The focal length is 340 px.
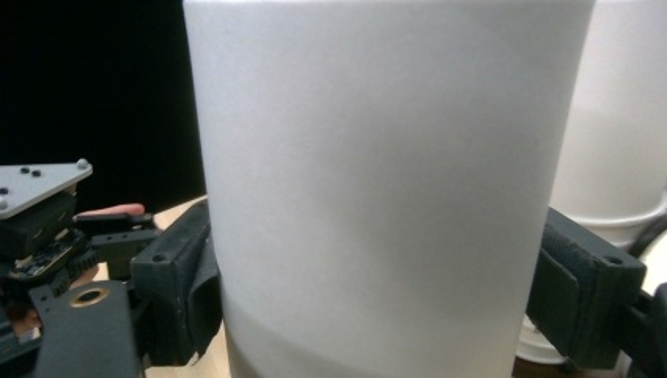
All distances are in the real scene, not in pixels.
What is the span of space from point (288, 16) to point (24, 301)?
262 mm

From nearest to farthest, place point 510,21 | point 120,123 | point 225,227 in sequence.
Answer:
point 510,21 → point 225,227 → point 120,123

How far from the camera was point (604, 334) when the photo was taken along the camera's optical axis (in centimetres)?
6.8

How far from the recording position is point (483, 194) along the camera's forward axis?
50mm

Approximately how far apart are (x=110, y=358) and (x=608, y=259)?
0.289 feet

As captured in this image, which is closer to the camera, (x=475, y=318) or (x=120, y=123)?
(x=475, y=318)

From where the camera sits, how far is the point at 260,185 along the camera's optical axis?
53mm

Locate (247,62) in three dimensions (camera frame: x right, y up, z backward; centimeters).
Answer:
(-1.2, 1.8, -4.7)

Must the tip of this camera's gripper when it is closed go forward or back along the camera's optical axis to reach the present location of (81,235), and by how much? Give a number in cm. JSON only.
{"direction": "forward", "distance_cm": 12.6}

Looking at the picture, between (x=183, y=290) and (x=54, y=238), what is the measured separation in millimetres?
226

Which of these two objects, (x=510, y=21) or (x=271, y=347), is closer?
(x=510, y=21)

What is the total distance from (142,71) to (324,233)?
593 mm

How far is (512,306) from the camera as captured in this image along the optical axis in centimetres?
6.4

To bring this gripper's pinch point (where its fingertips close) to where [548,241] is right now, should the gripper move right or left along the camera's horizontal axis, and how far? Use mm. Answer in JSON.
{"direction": "right", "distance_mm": 39}

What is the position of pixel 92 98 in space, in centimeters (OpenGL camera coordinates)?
(-36.0, 13.5, -50.7)

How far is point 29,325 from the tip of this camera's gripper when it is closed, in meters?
0.22

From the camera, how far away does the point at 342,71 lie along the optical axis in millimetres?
43

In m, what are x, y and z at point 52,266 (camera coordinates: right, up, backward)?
(-0.180, -0.050, -0.218)

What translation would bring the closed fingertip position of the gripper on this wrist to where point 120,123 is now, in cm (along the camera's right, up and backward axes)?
(-34.4, 10.9, -42.5)

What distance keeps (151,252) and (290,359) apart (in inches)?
1.35

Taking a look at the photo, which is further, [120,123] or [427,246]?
[120,123]

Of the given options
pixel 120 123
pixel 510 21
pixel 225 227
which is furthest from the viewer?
pixel 120 123

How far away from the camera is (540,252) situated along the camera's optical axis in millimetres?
77

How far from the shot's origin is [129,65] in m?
0.52

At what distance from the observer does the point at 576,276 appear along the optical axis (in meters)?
0.07

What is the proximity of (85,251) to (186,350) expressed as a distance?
0.23m

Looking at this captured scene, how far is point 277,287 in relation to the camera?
0.06m
